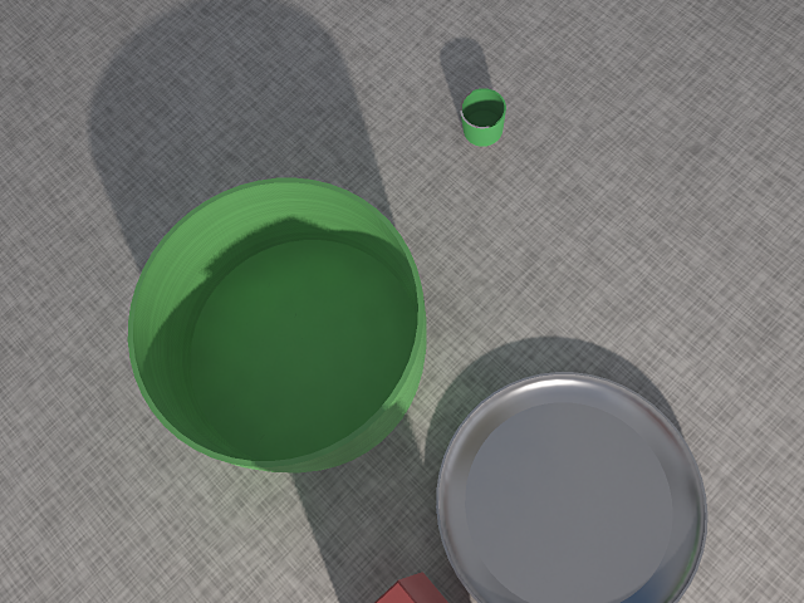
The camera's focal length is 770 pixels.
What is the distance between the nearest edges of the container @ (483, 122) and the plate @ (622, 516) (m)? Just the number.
0.16

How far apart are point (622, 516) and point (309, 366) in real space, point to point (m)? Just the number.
0.21

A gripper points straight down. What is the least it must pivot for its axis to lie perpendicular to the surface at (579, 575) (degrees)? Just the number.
0

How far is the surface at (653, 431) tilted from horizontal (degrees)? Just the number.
23

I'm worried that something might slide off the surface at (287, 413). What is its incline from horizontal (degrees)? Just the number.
0

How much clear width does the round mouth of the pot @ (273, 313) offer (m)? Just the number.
0.16

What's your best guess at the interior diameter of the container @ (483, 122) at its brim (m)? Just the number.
0.03

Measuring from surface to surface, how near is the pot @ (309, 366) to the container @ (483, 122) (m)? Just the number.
0.10

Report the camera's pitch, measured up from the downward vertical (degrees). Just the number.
19

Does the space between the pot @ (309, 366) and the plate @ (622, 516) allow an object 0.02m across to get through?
Yes

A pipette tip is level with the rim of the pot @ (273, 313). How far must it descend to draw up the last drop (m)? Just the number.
0.08

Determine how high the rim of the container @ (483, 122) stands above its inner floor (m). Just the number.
0.02

